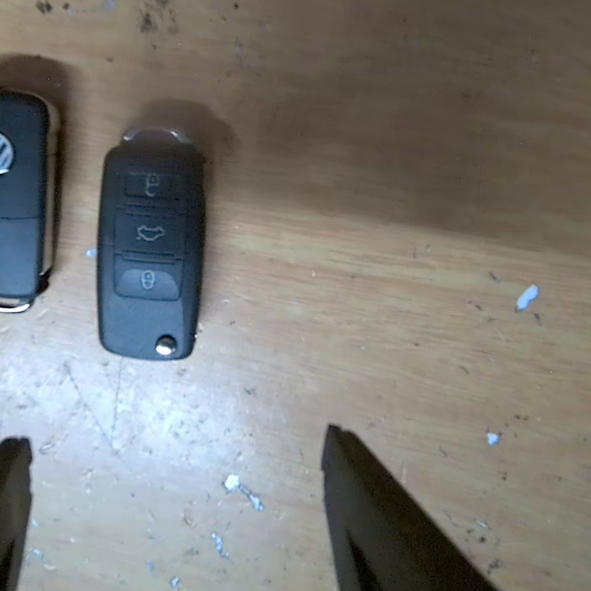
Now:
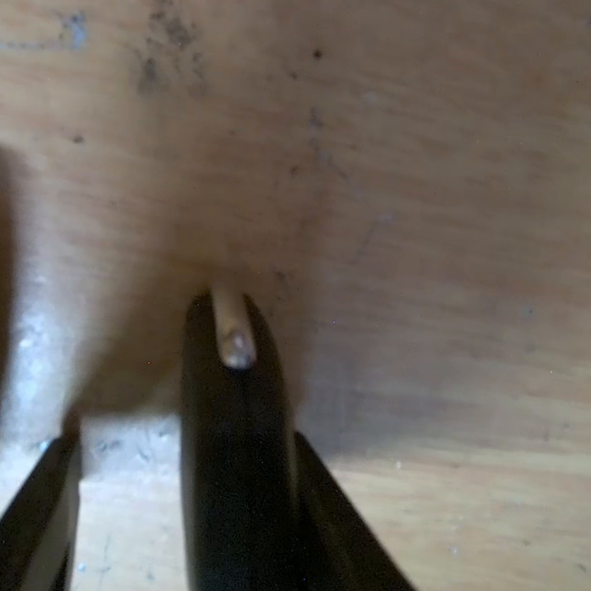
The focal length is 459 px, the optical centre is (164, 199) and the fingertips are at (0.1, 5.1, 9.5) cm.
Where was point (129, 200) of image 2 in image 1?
[137, 94]
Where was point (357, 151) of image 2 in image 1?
[264, 59]
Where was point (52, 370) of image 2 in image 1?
[93, 199]
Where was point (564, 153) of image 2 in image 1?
[389, 56]
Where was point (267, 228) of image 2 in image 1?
[215, 108]
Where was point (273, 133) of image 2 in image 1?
[215, 52]
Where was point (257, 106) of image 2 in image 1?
[205, 36]
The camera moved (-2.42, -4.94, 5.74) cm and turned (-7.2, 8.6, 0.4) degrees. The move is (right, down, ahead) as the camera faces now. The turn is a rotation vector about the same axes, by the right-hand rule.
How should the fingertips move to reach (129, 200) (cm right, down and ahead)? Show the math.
Same point in image 1: (137, 94)
Lens distortion: small, but non-square pixels can throw off triangulation
Depth by eye ≈ 8.0 cm
Right of the camera = (x - centre x) × depth / focal length = (129 - 164) × 8.0 / 459 = -0.6 cm
Down from the camera = (y - centre y) × depth / focal length = (200 - 199) × 8.0 / 459 = 0.0 cm
From the fingertips = (right, down, depth) - fingertips = (-0.6, 0.0, 8.0) - (0.1, 5.1, 9.5) = (-0.7, -5.1, -1.5) cm
Between the fingers? no
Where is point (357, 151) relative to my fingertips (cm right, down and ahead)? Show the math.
Same point in image 1: (264, 59)
Lens distortion: small
Without the rotation = (264, 59) rotated by (7.2, -8.6, -0.4) degrees = (195, -4)
Disparity in x = 195 - 357 = -162 px
Pixels from centre = 195 - 164 = 31 px
Depth = (focal length × move right - pixels from centre × move ahead) / disparity = (459 × (-2.42) - 31 × 5.74) / (-162) = (-1110.78 - 177.94) / (-162) = -1288.72 / (-162) = 8.0 cm
Right of the camera = (x - centre x) × depth / focal length = (357 - 164) × 8.0 / 459 = 3.4 cm
Down from the camera = (y - centre y) × depth / focal length = (151 - 199) × 8.0 / 459 = -0.8 cm
From the fingertips = (right, down, depth) - fingertips = (3.4, -0.8, 8.0) - (0.1, 5.1, 9.5) = (3.3, -5.9, -1.5) cm
Between the fingers? no
